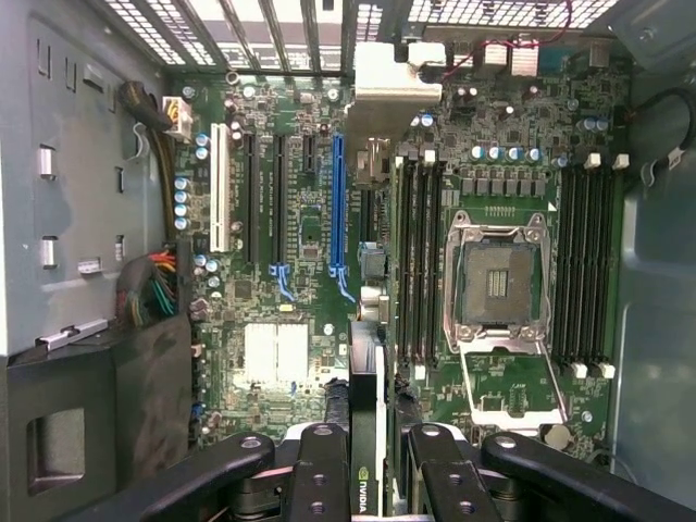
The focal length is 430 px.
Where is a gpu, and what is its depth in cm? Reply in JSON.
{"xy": [365, 434], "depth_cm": 12.9}
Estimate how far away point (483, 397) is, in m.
0.315
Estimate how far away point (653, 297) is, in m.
0.281
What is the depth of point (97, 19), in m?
0.214
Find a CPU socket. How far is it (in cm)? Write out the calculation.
Position in the image: (495, 282)
Edge pixels: (444, 327), (550, 317)
Apparent span = sqrt((550 - 444)^2 + (327 - 317)^2) = 106 px
Physical span: about 7.8 cm
Distance from the camera = focal length * physical span / apparent span = 430 * 7.8 / 106 = 31.6 cm
